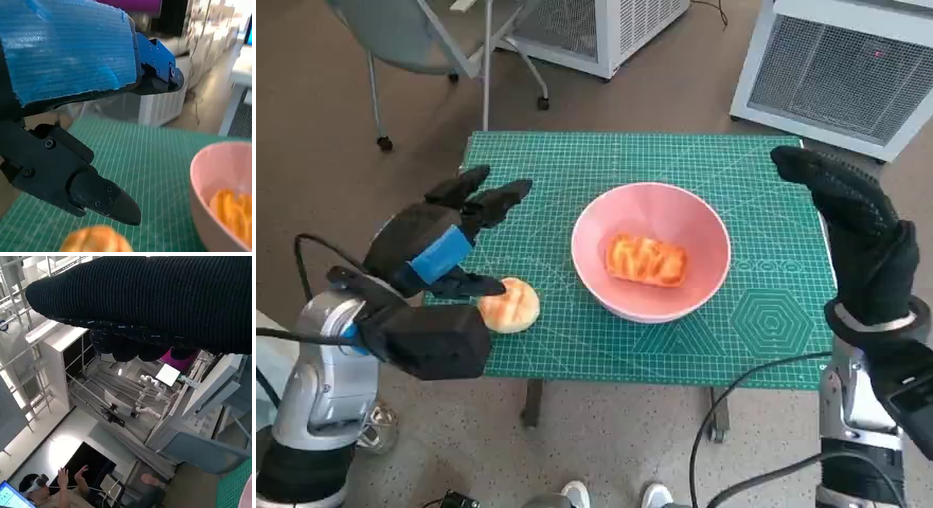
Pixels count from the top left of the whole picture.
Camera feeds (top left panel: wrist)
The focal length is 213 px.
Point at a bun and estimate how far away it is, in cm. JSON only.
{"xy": [95, 240], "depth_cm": 20.4}
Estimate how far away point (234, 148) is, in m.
0.302
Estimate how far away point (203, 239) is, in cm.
21.9
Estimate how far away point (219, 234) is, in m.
0.184
